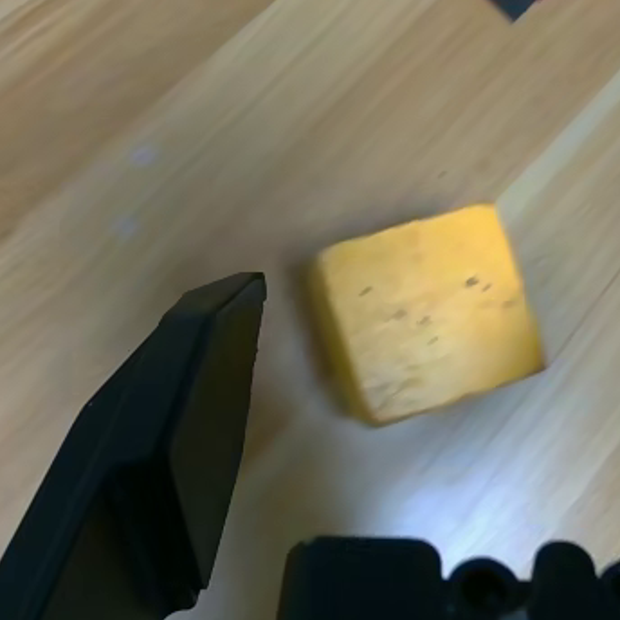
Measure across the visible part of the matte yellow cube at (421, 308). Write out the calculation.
Actual size ≈ 3.8 cm
Endpoints: (395, 228), (453, 401)
Apparent size = √((453 − 395)² + (401 − 228)²) = 182 px
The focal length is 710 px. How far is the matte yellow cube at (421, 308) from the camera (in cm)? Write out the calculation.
Depth = focal length × actual size / apparent size = 710 × 3.8 / 182 = 14.8 cm
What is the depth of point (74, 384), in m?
0.17
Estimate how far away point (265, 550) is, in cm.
17.0
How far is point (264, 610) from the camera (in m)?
0.17
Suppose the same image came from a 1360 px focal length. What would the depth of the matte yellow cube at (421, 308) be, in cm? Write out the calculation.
Depth = focal length × actual size / apparent size = 1360 × 3.8 / 182 = 28.4 cm
